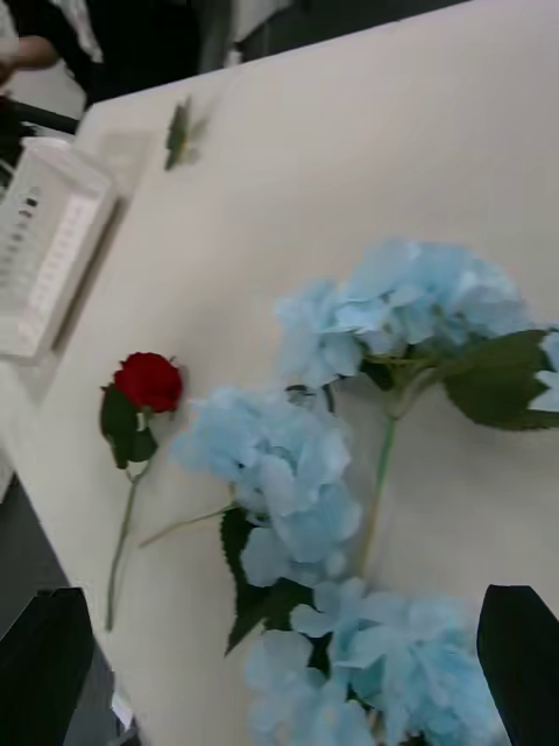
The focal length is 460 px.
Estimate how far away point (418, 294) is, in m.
0.249
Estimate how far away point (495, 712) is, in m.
0.239
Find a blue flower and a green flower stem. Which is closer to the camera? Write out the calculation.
Blue flower: at (311, 345), depth ≈ 27.2 cm
Green flower stem: at (389, 436), depth ≈ 33.6 cm
Depths: 27.2 < 33.6
Closer: blue flower
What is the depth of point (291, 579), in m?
0.311
